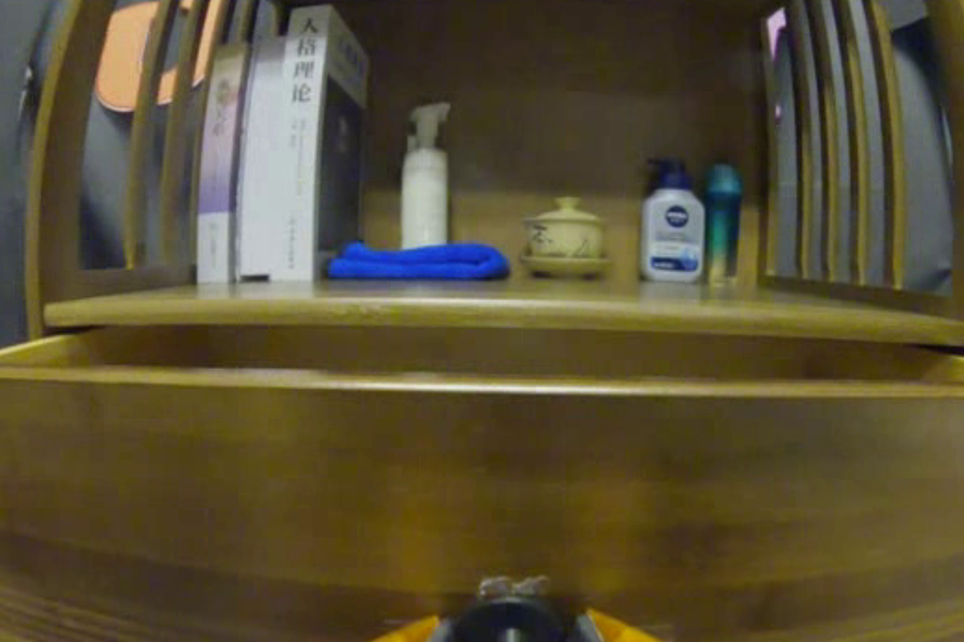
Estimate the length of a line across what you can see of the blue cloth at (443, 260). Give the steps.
Physical size ≈ 13.7 cm
Edges: (334, 260), (507, 260)
Apparent size = 507 − 334 = 173 px
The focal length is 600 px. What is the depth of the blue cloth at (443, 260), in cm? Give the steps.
Depth = focal length × physical size ÷ apparent size = 600 × 13.7 ÷ 173 = 47.5 cm
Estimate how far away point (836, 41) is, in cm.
38.0
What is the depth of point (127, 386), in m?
0.132
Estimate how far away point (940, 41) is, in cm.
23.0
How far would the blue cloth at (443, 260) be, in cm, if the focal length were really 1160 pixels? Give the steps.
Depth = focal length × physical size ÷ apparent size = 1160 × 13.7 ÷ 173 = 91.9 cm
